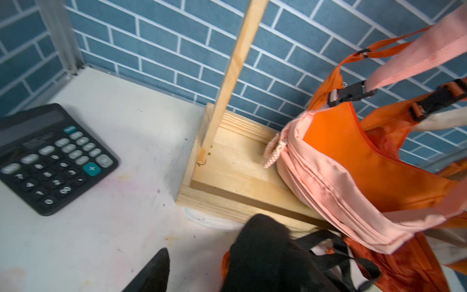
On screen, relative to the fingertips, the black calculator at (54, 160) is higher.
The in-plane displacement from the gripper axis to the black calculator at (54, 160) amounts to 0.27 m to the left and 0.03 m down.
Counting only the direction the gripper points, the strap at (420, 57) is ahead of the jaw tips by 0.17 m.
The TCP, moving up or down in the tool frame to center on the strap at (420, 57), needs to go 0.10 m up.
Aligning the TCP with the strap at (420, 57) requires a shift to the right.
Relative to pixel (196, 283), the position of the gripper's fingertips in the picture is higher.
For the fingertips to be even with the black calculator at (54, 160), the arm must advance 0.16 m.
